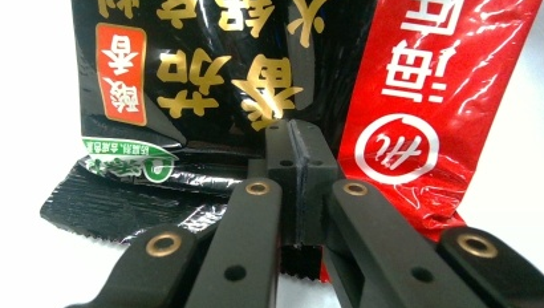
What's the z-distance of the spot at [251, 108] from the camera?
12.2 cm
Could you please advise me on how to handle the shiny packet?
Please grip it gently and avoid squeezing hard, so that the packaging doesn't tear or burst.
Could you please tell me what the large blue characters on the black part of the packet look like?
The large characters on the black part are actually gold rather than blue, and they are Chinese characters.
I'd like the distance from the camera to the spot at [361, 227].
6.3 cm
How far is the bag at [189, 80] from where the picture was taken?
12.9 cm
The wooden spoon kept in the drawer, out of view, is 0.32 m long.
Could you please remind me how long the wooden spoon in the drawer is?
It is 0.32 m long.
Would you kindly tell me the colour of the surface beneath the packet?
It is white.
How far off is the spot at [358, 32] from the bag at [189, 80]?
7.5 cm
